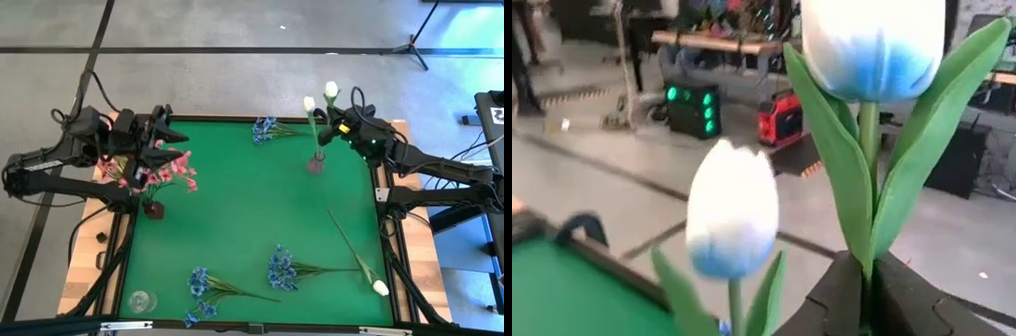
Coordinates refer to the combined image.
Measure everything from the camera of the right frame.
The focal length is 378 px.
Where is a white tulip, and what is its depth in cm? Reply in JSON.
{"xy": [872, 46], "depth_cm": 8.8}
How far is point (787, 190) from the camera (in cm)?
261.5
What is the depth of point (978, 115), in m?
2.524
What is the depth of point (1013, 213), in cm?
243.8
